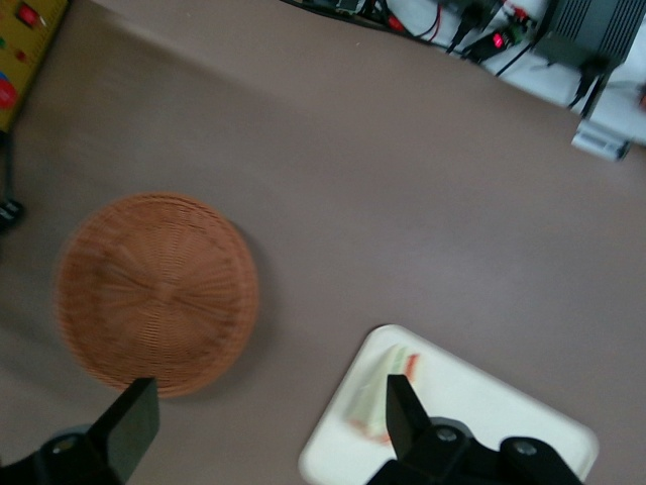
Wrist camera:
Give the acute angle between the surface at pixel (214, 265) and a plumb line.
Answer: 89°
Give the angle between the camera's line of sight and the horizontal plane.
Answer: 86°
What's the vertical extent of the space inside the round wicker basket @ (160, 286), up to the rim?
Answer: 0.040 m
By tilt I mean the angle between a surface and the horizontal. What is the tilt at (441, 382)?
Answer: 1°
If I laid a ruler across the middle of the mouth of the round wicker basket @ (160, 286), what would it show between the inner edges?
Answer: 0.275 m
